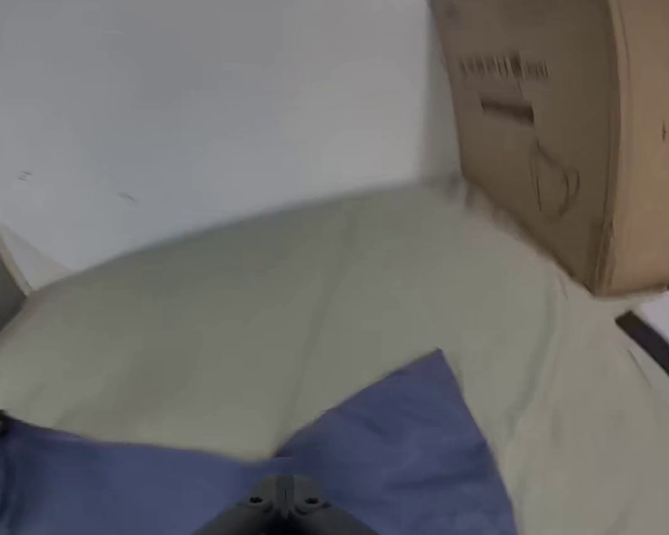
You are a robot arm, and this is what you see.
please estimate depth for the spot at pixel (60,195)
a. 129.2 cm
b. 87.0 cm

b. 87.0 cm

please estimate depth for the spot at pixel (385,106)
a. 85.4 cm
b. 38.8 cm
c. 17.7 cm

a. 85.4 cm

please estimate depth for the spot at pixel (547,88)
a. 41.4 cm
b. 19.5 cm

a. 41.4 cm

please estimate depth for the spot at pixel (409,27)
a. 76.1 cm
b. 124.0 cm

a. 76.1 cm

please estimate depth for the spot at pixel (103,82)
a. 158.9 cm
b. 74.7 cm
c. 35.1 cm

b. 74.7 cm

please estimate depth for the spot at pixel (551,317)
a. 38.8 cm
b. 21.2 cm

a. 38.8 cm

